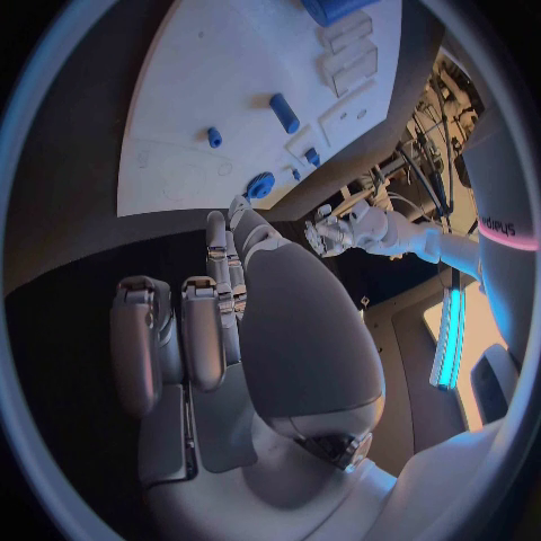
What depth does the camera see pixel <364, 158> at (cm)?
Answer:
42.9 centimeters.
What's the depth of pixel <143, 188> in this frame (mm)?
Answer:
143 millimeters.
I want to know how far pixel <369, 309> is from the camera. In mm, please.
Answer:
2700 millimeters.
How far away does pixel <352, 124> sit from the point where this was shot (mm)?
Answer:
217 millimeters.
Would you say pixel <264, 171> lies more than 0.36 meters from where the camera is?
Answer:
No.
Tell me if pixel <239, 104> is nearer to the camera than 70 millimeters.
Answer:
No.
